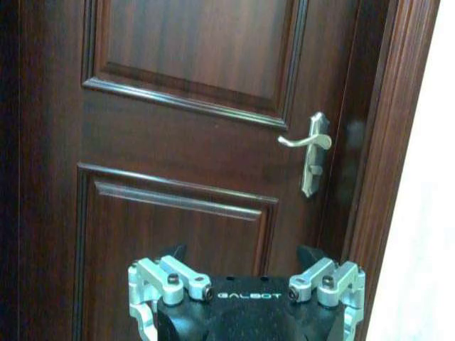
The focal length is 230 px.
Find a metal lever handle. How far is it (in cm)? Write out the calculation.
Pixel: (321, 140)
Opposite edges: (279, 142), (331, 142)
Size in the image = 331 - 279 = 52 px
True size ≈ 11.7 cm
Depth = focal length * true size / size in the image = 230 * 11.7 / 52 = 51.8 cm
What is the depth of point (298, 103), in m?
0.533
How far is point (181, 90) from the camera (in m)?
0.509
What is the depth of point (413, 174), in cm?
47.5
